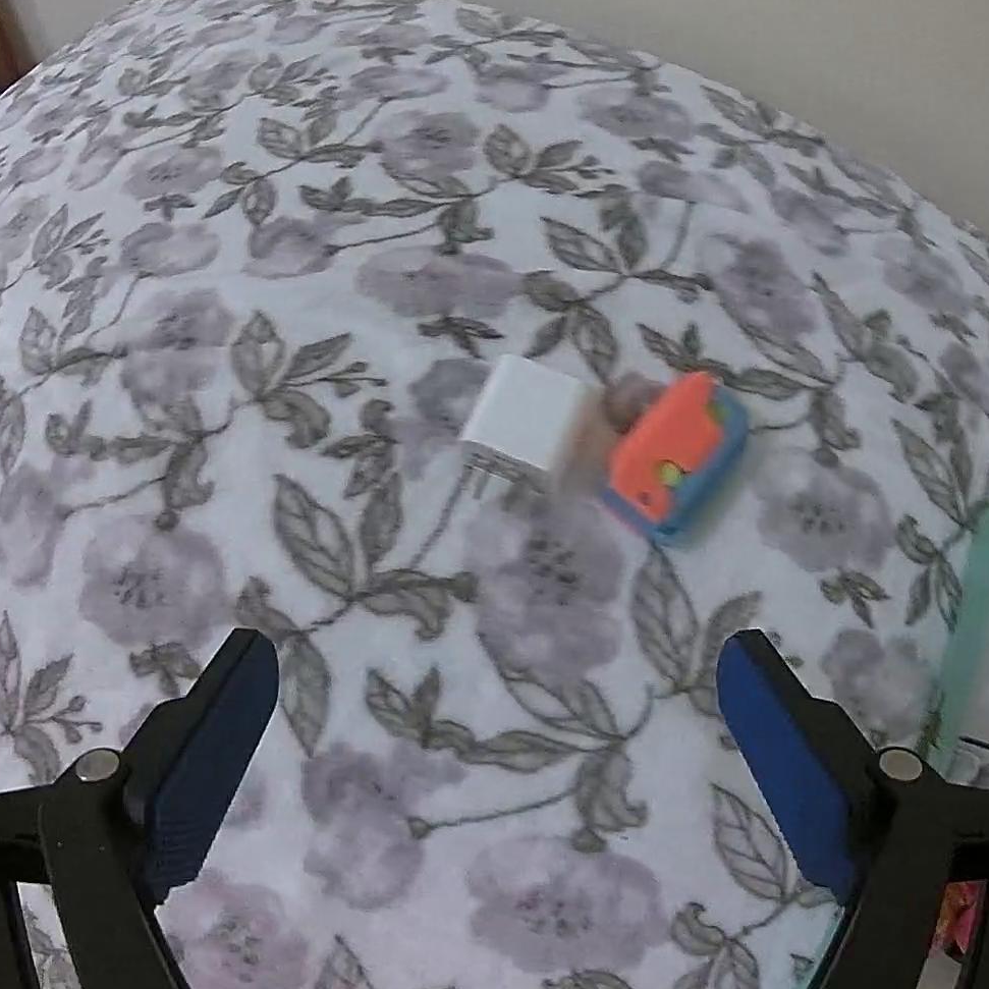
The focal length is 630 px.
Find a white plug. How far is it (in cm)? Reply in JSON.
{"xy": [527, 419], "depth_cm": 24.1}
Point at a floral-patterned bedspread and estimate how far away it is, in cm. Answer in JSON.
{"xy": [142, 378], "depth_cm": 27.4}
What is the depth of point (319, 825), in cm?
20.0
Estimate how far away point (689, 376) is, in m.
0.259
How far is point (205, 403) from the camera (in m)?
0.269
